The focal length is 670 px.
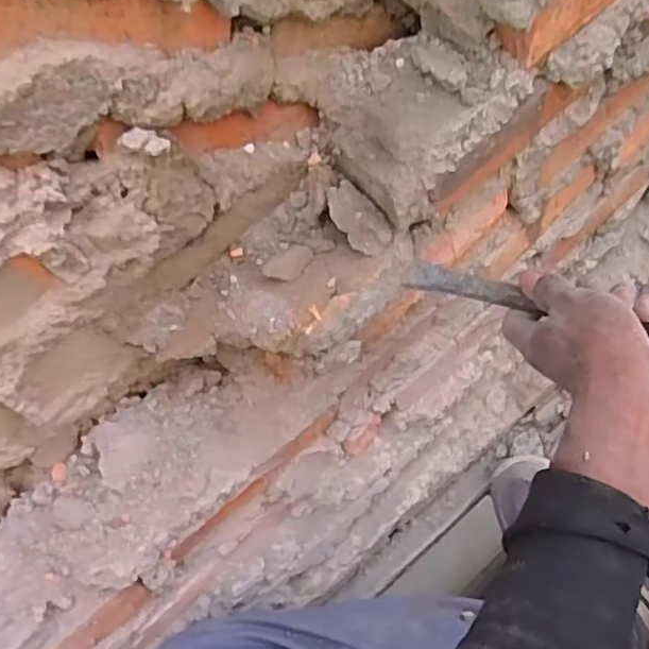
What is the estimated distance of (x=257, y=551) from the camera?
1.956ft

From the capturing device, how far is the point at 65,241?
418 mm

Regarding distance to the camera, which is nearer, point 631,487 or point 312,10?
point 631,487

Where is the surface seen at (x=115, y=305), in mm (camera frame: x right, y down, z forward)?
(-125, -5, 463)

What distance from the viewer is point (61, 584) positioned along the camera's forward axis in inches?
19.61

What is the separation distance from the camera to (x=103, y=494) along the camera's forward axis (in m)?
0.507

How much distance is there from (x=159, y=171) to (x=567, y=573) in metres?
0.319

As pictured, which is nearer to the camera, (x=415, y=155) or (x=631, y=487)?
(x=631, y=487)

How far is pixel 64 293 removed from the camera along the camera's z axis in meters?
0.435

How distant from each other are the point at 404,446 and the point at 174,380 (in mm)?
234

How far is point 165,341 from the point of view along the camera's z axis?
0.488 m

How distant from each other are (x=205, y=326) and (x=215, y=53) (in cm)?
16.4

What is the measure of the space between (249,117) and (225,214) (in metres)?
0.062

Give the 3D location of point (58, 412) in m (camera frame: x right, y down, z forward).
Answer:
(-0.169, 0.065, 0.482)

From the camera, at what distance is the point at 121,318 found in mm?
475

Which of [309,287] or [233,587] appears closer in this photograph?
[309,287]

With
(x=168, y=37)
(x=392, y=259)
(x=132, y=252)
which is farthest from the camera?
(x=392, y=259)

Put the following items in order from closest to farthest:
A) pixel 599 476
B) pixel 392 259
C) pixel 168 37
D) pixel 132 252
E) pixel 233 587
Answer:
pixel 599 476
pixel 168 37
pixel 132 252
pixel 392 259
pixel 233 587

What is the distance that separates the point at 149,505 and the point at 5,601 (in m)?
0.114

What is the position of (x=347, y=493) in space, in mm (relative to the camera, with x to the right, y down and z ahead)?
(25, 163, 625)

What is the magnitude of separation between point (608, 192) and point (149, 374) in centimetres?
46.8

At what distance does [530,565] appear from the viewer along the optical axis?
11.78 inches

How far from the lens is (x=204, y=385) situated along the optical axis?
1.764 feet
